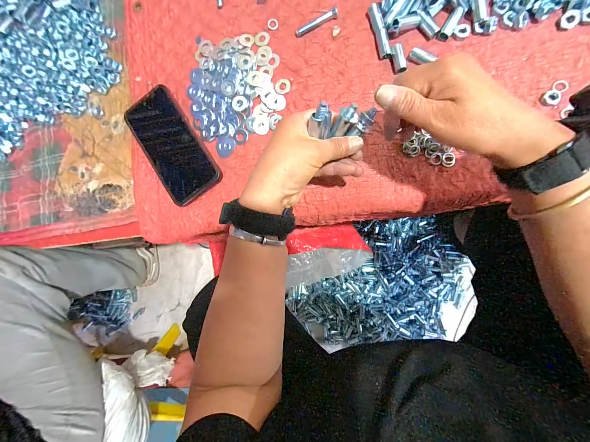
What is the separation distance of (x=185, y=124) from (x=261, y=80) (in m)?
0.125

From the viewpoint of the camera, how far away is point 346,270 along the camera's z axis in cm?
61.2

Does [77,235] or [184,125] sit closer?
[184,125]

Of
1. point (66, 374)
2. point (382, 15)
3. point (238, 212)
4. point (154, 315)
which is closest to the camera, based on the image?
point (238, 212)

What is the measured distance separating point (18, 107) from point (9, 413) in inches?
20.41

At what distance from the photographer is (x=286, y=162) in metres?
0.233

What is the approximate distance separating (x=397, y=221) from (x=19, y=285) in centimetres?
83.6

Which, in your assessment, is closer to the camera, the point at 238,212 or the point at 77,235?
the point at 238,212

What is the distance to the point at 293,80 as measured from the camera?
0.345 meters

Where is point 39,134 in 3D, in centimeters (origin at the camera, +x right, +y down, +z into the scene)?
(-42.0, -14.3, 41.8)

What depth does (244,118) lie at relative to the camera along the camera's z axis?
35.0 centimetres

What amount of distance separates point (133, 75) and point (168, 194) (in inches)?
7.65

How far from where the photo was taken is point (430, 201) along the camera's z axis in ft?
1.051

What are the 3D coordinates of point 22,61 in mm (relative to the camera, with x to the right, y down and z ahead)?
(-428, -250, 399)

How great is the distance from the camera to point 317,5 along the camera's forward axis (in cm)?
34.4

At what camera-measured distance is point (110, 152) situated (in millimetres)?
389

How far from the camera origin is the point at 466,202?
320 millimetres

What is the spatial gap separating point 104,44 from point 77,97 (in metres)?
0.093

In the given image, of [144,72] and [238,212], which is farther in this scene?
[144,72]

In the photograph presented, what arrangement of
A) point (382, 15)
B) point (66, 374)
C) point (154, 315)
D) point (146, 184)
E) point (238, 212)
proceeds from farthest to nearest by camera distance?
1. point (154, 315)
2. point (66, 374)
3. point (146, 184)
4. point (382, 15)
5. point (238, 212)

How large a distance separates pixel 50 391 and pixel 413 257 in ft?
2.649

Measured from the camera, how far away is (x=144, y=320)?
2.853 feet

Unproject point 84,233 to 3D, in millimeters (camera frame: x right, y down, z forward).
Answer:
(-334, 19, 403)
